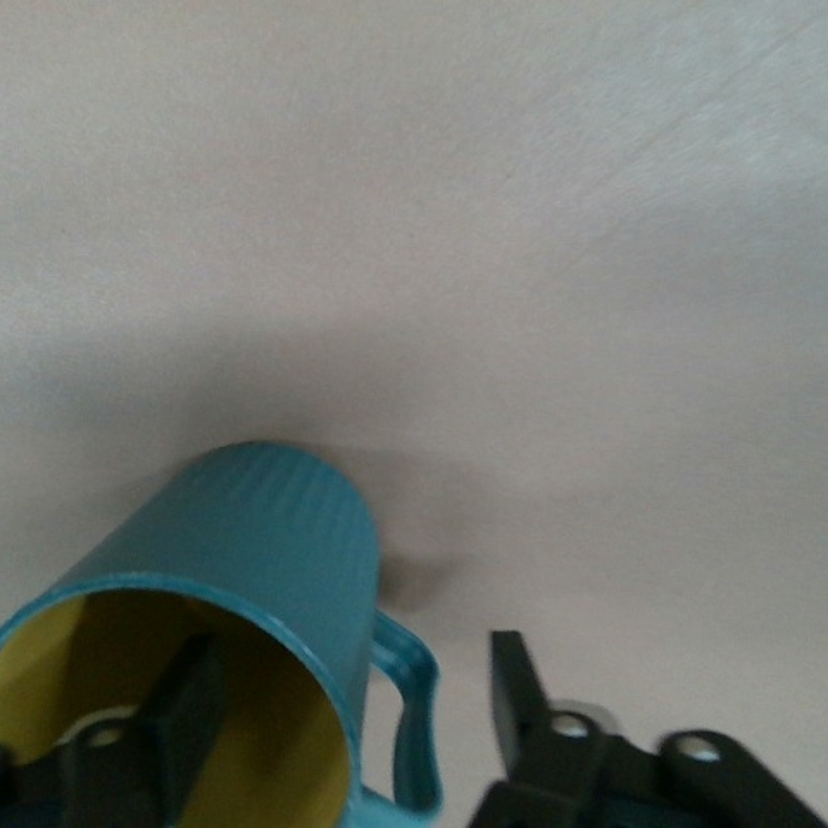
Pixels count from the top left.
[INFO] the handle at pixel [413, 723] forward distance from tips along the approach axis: 26 mm
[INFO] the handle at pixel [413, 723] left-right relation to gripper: right
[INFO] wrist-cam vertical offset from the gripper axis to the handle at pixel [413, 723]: 33 mm down
